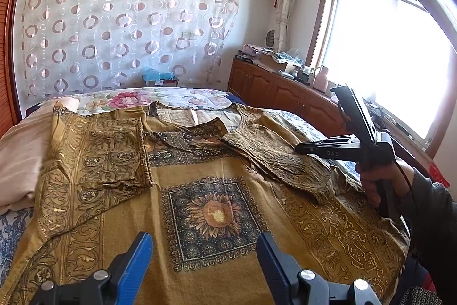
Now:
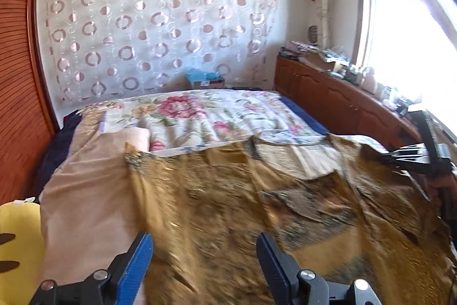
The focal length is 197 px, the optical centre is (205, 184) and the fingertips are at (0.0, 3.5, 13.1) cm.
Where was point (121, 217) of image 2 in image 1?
[40, 139]
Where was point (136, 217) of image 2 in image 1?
[49, 138]
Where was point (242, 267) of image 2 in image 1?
[109, 172]
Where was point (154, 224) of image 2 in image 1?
[56, 138]
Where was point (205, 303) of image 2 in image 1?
[74, 189]
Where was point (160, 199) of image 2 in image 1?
[69, 132]
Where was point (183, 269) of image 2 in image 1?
[65, 164]
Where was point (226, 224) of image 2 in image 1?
[109, 149]
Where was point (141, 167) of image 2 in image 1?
[62, 115]
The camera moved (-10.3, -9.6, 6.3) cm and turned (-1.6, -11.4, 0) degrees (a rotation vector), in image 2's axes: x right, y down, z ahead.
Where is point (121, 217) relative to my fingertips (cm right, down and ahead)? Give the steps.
Match in image 1: (40, 139)
Lens distortion: too large to triangulate
Depth ~ 16.5 cm
Right of the camera ~ -7.6 cm
Down from the camera ~ 3.0 cm
From the fingertips = (right, down, depth) - fingertips = (-7.6, 3.0, 16.5) - (0.0, 3.5, 13.1) = (-7.6, -0.5, 3.4) cm
Between the fingers? no
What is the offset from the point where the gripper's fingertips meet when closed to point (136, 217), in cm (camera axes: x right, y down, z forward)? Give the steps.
Match in image 1: (49, 138)
Lens distortion: too large to triangulate
Depth ~ 16.6 cm
Right of the camera ~ -6.1 cm
Down from the camera ~ 2.9 cm
From the fingertips = (right, down, depth) - fingertips = (-6.1, 2.9, 16.6) - (0.0, 3.5, 13.1) = (-6.1, -0.6, 3.5) cm
Between the fingers? no
